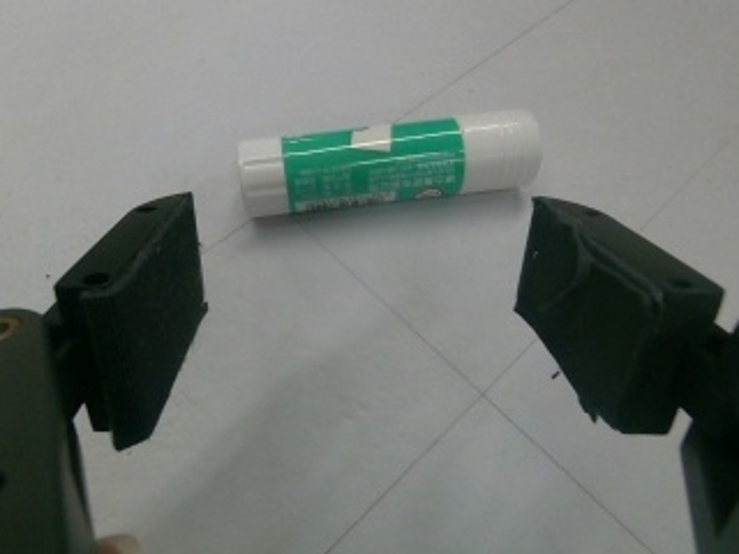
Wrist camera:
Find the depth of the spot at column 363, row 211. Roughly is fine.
17 centimeters
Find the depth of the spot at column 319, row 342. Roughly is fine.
15 centimeters
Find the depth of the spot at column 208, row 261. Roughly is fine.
16 centimeters
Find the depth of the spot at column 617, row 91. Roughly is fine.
21 centimeters
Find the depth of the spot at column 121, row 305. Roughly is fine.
7 centimeters
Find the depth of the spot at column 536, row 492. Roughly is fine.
13 centimeters
